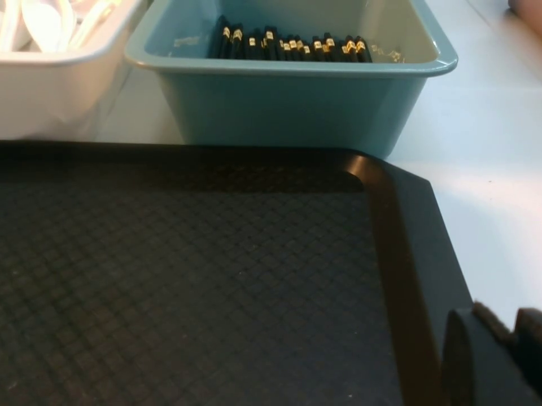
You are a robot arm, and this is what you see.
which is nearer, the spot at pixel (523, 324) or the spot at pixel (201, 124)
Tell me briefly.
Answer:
It looks like the spot at pixel (523, 324) is nearer.
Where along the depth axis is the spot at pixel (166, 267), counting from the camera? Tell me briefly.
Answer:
314 mm or so.
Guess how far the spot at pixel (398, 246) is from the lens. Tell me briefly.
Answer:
Estimated at 301 mm.
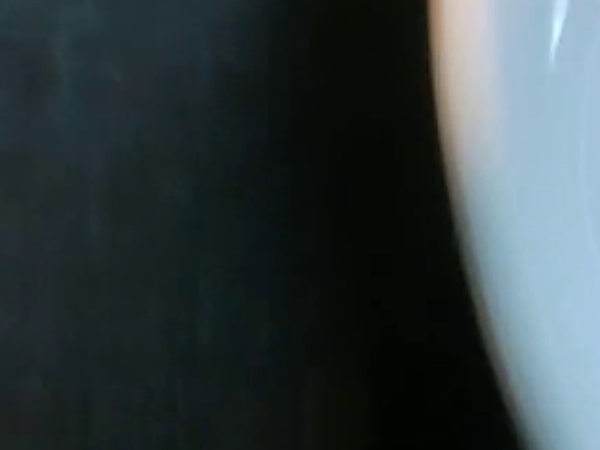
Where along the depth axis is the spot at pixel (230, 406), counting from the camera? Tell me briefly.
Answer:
121 mm or so.
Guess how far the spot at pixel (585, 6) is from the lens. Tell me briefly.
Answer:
Estimated at 135 mm.
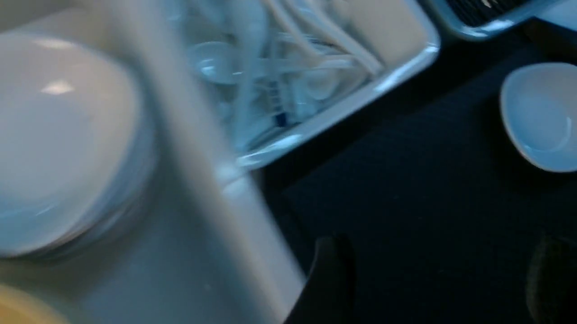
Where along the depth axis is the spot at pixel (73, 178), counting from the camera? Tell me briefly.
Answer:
250 mm or so.
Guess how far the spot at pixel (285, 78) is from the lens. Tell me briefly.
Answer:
Estimated at 399 mm.
